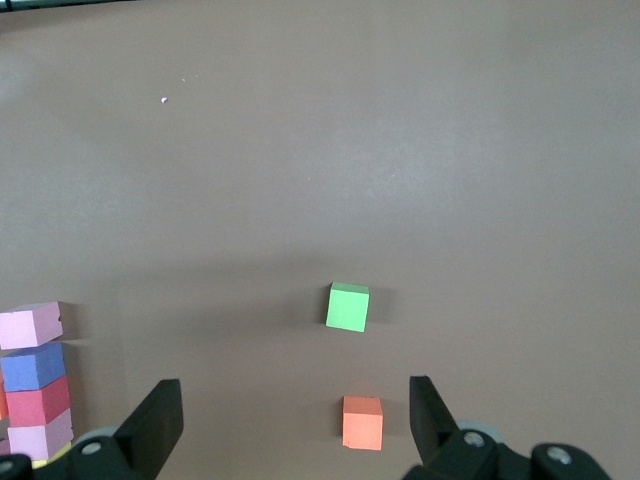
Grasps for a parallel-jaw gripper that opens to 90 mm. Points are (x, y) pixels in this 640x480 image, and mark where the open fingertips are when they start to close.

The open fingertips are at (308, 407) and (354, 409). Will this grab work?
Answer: No

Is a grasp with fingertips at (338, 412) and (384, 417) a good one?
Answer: Yes

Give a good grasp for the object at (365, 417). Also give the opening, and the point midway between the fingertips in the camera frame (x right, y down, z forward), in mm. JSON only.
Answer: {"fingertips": [[337, 419], [385, 422]], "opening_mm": 81, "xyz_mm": [65, 301, 645]}

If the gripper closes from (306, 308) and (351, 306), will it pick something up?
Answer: No

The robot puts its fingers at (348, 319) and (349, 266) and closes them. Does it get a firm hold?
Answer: No

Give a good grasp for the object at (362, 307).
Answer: [[322, 301], [371, 308]]

